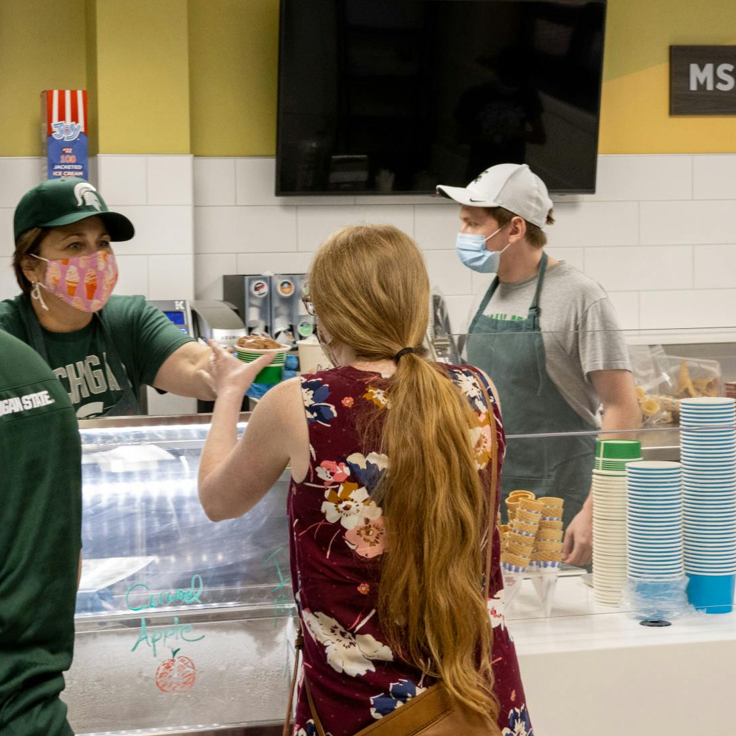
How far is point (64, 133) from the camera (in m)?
4.67
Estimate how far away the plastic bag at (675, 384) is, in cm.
249.8
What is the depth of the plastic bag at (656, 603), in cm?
234.0
